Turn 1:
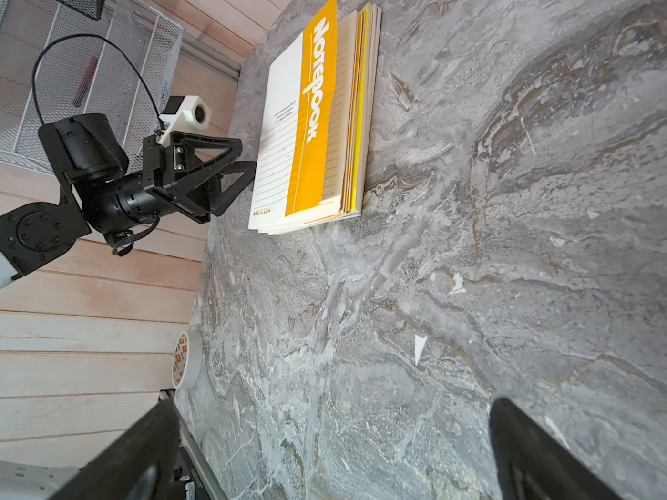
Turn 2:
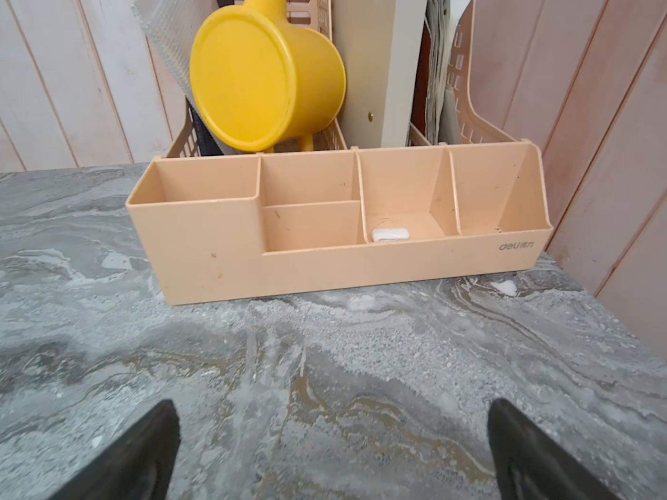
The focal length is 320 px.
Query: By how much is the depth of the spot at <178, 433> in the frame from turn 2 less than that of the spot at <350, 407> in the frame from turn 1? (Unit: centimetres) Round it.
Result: 17 cm
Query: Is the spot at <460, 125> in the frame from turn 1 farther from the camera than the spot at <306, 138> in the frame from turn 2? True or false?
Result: false
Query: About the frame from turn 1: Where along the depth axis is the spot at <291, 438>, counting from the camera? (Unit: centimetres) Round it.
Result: 32 cm
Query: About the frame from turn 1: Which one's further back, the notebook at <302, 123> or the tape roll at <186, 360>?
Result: the tape roll
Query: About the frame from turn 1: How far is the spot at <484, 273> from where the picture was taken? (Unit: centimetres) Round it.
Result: 20 cm
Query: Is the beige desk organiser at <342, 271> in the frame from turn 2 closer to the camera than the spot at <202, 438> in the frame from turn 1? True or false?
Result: true
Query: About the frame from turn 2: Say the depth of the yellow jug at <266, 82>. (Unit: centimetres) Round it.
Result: 24 cm
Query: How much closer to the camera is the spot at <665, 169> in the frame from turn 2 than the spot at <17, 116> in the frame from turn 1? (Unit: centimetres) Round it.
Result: 27 cm
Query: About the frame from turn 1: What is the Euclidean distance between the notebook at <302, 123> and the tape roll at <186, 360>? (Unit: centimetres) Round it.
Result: 43 cm
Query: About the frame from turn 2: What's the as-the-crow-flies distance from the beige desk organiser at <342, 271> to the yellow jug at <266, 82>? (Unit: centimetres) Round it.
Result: 15 cm
